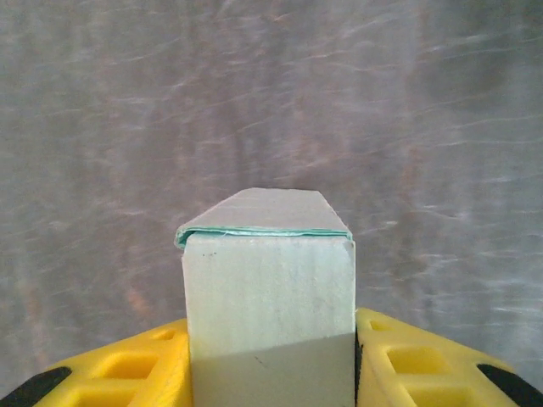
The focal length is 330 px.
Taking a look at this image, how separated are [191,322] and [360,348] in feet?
0.124

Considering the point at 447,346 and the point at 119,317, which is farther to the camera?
the point at 119,317

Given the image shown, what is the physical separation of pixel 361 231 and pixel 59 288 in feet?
0.716

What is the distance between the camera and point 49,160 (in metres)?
0.227

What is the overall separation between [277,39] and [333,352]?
0.152m

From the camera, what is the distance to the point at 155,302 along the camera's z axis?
218 millimetres

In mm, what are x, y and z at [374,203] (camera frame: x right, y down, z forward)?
(54, 0, 167)

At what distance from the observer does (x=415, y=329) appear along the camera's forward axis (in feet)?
0.246

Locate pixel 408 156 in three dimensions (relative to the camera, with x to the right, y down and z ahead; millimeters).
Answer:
(68, -23, 160)

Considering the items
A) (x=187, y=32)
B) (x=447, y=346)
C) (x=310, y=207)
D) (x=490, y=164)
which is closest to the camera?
(x=447, y=346)

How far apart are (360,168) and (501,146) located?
0.203 ft

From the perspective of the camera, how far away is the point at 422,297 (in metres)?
0.167

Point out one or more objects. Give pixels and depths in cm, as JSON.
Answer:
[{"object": "paper box", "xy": [269, 315], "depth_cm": 7.4}]

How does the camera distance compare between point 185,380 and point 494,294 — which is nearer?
point 185,380

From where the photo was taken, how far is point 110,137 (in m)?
0.209

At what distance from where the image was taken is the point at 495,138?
0.148m

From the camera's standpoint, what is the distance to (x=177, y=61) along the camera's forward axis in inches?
7.40

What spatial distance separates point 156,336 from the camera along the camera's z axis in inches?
3.09
